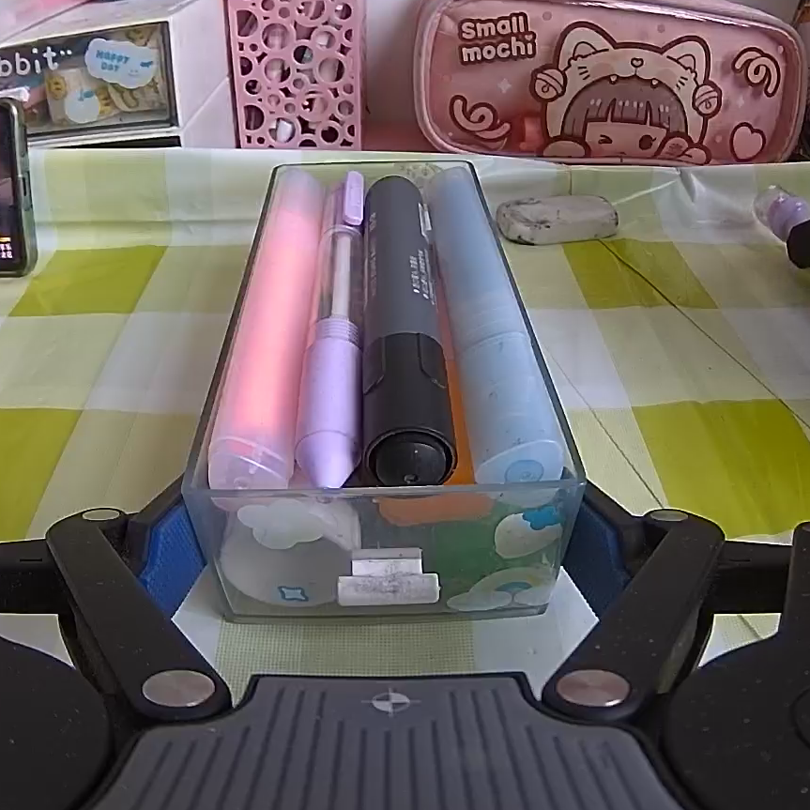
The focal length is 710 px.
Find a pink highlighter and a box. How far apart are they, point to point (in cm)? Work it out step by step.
Pink highlighter: pixel (252, 416), depth: about 13.7 cm
Box: pixel (466, 547), depth: about 12.5 cm
Offset across the image: about 4.7 cm
Depth offset = 13.7 - 12.5 = 1.2 cm
Total distance = sqrt(offset across the image^2 + depth offset^2) = sqrt(4.7^2 + 1.2^2) = 4.9 cm
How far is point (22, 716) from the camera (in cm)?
5.3
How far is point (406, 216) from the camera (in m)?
0.198
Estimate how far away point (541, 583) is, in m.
0.132
